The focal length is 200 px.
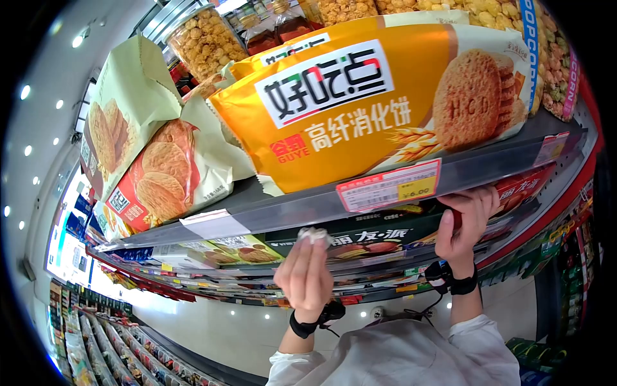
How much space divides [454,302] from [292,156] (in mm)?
369

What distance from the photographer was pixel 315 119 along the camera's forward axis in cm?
9.4

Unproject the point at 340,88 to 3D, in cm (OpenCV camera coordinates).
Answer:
(1.5, -5.1, 8.2)

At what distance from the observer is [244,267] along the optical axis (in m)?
0.360

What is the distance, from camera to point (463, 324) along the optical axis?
8.46 inches

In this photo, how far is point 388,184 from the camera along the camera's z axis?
0.121 m

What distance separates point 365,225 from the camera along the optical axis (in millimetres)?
213

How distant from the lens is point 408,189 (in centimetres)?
12.5

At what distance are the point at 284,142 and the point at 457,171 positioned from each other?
12.2cm

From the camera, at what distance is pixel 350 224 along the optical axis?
215 mm

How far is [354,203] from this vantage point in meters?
0.138

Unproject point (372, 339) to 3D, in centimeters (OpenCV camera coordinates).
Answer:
(15.3, 33.4, 35.9)

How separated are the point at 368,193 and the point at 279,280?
0.147m

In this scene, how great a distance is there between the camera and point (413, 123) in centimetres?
9.3

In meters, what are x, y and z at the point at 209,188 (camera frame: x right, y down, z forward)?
(-0.093, -0.008, 0.172)

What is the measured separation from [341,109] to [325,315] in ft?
1.090
